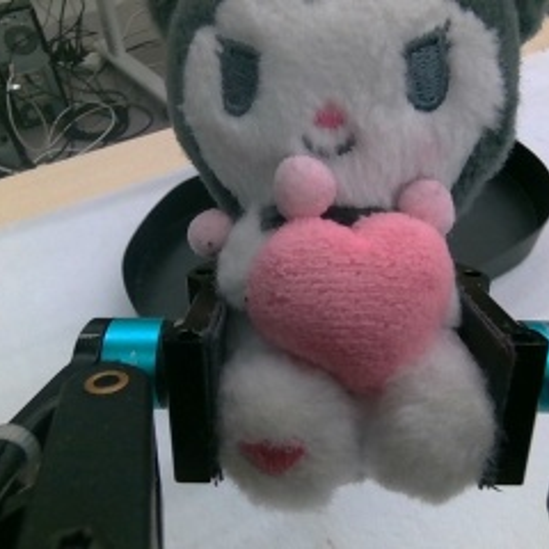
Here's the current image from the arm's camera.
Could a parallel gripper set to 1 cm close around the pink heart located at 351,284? No
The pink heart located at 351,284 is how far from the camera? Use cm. 7.5 cm
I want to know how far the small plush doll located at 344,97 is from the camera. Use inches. 3.2 in
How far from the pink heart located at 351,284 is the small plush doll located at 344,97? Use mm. 32 mm
